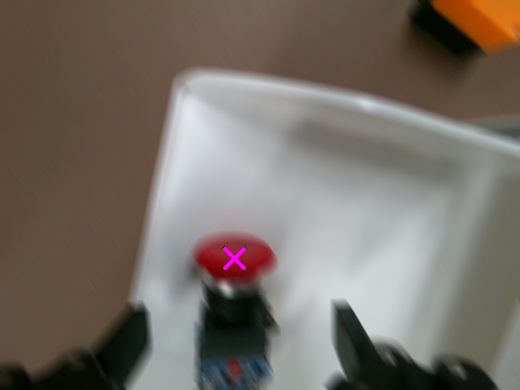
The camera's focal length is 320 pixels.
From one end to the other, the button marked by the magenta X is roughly 0.038 meters.
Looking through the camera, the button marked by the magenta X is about 0.144 meters away.
